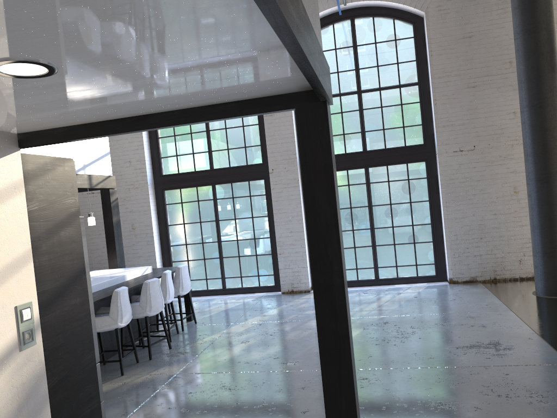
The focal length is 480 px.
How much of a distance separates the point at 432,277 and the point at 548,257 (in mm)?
2253

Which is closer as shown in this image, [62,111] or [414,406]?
[62,111]

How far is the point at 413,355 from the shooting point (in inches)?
197

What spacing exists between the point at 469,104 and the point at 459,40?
1115 millimetres

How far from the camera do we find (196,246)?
32.0 ft

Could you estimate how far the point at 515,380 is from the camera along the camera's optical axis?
4141 millimetres

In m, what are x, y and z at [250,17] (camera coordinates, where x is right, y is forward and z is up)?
(-0.08, 1.44, 0.59)

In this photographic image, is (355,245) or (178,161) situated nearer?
(355,245)

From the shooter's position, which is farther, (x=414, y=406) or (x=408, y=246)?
(x=408, y=246)

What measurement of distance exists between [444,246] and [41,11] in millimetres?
8333

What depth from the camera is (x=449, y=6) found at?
27.0 feet

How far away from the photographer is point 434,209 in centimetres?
870

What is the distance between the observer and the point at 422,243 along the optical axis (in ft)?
29.0

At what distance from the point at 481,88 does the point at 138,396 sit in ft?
23.4

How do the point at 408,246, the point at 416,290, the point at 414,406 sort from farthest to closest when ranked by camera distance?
the point at 408,246 → the point at 416,290 → the point at 414,406

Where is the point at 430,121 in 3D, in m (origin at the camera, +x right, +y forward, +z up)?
(2.72, 8.64, 1.71)

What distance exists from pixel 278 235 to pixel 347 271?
148 centimetres

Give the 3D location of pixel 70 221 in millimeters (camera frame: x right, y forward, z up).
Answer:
(-1458, 3388, -34)

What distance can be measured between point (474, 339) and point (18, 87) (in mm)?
5050

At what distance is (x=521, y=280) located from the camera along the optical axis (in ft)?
26.7

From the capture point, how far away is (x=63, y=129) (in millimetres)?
2784

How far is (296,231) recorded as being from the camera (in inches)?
354

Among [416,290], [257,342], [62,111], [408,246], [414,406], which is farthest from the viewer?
[408,246]
